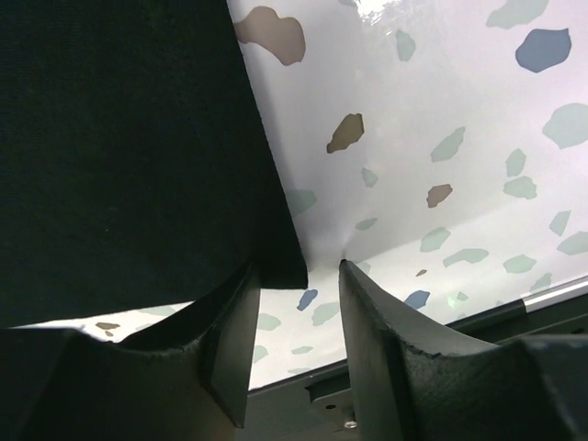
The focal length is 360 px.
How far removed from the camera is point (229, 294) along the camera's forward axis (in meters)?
0.106

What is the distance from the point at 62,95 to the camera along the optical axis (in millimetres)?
99

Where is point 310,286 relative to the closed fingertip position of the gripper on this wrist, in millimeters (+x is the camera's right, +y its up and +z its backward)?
(6, -9, -13)

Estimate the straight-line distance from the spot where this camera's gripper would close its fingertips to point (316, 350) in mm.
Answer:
73

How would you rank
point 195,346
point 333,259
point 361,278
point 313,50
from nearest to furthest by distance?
1. point 195,346
2. point 313,50
3. point 361,278
4. point 333,259

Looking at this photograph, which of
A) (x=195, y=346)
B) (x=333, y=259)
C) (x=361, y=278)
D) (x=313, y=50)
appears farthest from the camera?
(x=333, y=259)

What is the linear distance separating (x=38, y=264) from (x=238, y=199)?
0.085 m

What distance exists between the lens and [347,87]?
105 mm

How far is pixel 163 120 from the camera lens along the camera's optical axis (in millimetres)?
105

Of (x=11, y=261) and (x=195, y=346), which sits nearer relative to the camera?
(x=195, y=346)

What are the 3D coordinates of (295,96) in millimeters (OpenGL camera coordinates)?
(-2, 38, -105)

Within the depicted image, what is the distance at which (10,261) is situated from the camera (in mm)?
137

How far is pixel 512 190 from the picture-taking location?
135 millimetres

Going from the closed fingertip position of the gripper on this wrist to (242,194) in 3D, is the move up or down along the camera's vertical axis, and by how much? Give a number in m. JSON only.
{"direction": "up", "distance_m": 0.029}

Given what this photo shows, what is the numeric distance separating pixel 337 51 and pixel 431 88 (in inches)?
1.21

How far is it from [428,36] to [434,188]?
0.053 metres

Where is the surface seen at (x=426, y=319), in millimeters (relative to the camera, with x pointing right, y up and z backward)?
(31, -23, -89)

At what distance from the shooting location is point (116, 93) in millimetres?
99

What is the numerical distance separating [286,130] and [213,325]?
6.2 centimetres

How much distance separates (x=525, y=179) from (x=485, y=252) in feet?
0.124

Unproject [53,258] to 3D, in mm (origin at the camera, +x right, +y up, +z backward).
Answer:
(-95, -12, -137)

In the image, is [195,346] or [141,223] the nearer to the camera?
[195,346]

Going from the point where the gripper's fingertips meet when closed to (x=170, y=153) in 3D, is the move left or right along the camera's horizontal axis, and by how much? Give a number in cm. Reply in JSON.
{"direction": "left", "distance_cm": 4.0}

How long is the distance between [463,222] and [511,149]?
3.4 centimetres

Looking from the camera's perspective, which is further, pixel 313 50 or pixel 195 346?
pixel 313 50

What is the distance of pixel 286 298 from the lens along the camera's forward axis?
6.58 inches

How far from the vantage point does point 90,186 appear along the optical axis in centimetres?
11.8
